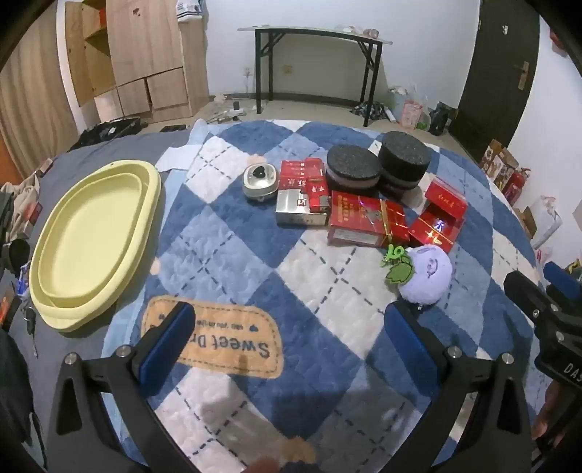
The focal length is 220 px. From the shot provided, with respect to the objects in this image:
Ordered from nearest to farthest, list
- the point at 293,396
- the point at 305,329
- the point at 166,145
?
the point at 293,396
the point at 305,329
the point at 166,145

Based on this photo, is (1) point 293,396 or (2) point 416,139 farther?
(2) point 416,139

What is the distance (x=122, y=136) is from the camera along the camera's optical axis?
50.20 inches

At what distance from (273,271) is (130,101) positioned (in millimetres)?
2126

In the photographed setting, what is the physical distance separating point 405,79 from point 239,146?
2.069 metres

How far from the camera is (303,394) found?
0.158 metres

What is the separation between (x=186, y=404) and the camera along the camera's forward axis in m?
0.146

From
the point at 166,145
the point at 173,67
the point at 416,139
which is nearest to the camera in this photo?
the point at 416,139

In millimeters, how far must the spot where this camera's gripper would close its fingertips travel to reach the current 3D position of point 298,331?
80

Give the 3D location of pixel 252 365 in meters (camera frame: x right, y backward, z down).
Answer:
(-0.031, -0.174, 0.110)

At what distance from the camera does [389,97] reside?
160.4 centimetres

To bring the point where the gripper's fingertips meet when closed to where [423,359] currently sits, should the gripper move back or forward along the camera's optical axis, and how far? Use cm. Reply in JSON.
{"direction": "back", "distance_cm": 6.7}

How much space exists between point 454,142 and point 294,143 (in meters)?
2.194

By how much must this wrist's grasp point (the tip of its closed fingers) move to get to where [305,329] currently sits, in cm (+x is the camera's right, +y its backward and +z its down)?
(1.7, -6.4, 4.7)

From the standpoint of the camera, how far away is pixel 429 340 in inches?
2.68

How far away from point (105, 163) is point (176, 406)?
480 millimetres

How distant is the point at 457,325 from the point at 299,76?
7.043 feet

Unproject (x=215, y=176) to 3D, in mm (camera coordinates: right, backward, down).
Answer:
(-104, -306, -92)

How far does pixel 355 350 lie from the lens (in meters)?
0.180

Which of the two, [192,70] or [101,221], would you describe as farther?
[192,70]

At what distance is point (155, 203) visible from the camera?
0.250 m

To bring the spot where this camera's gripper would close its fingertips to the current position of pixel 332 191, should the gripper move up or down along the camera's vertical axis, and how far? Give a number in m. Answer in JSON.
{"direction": "up", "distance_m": 0.090}

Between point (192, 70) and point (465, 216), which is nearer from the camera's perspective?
point (465, 216)

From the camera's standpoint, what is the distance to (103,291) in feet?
0.557

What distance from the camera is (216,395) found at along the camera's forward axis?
15.5 centimetres

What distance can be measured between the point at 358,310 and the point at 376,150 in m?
0.272

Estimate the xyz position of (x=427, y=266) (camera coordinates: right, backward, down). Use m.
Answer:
(0.136, -0.186, 0.026)
